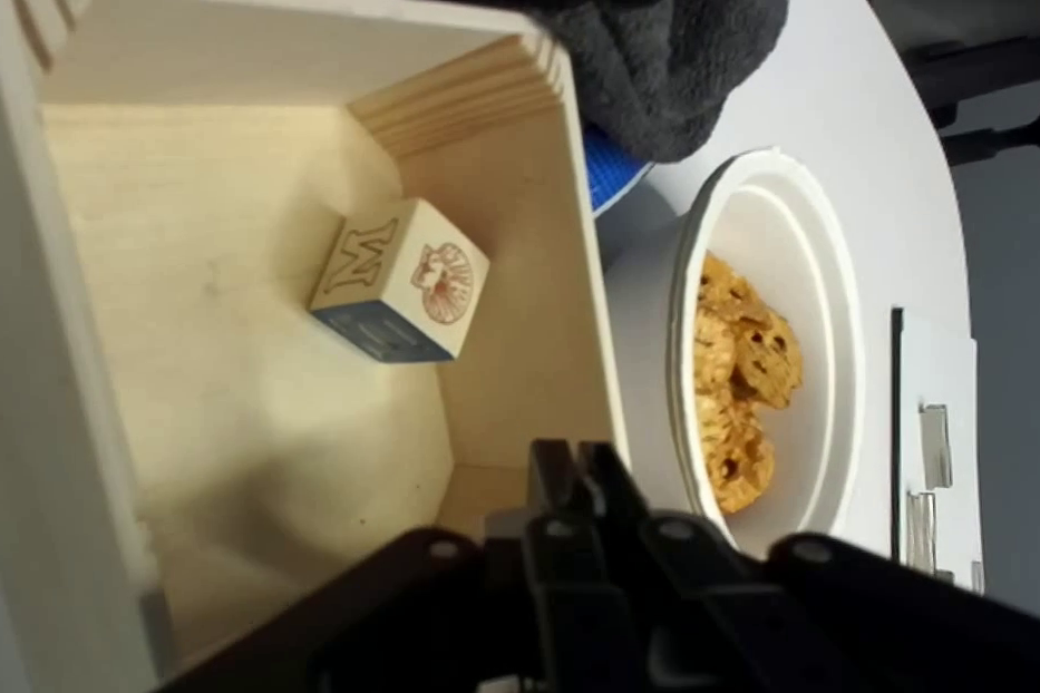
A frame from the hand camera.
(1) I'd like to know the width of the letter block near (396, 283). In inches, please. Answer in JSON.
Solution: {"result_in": 1.6}
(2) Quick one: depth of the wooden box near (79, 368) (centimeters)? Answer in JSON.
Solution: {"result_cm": 11.3}
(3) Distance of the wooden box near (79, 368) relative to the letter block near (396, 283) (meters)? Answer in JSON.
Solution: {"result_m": 0.093}
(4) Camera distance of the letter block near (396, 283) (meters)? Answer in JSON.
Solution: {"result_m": 0.193}
